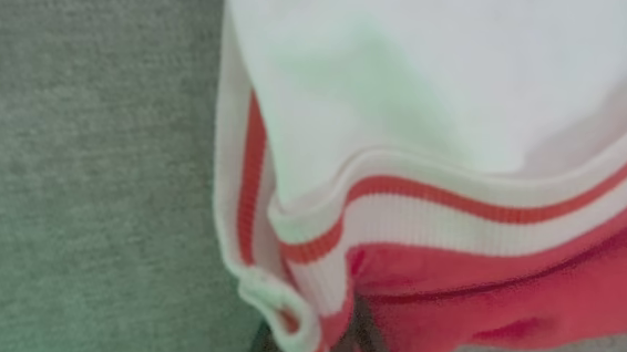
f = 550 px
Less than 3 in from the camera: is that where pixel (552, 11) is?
no

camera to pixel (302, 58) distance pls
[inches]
3.5 in

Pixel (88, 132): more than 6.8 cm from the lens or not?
yes

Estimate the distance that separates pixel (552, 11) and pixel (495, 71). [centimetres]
1.7 cm

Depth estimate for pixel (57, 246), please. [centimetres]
9.0 cm

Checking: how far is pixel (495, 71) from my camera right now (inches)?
3.9 in

